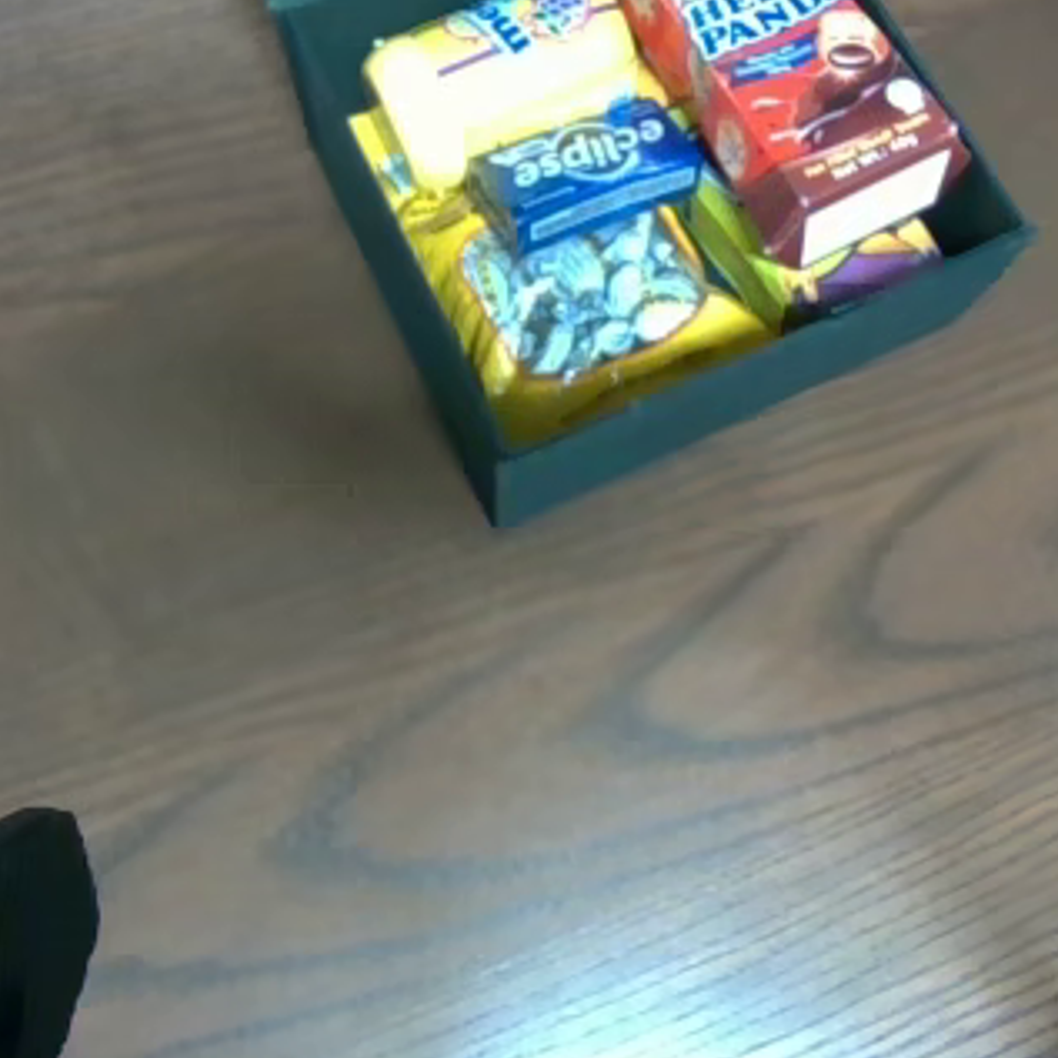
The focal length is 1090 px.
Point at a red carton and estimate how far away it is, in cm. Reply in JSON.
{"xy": [826, 125], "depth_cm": 34.8}
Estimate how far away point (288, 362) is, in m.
0.414
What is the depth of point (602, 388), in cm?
38.3
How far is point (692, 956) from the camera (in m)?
0.366
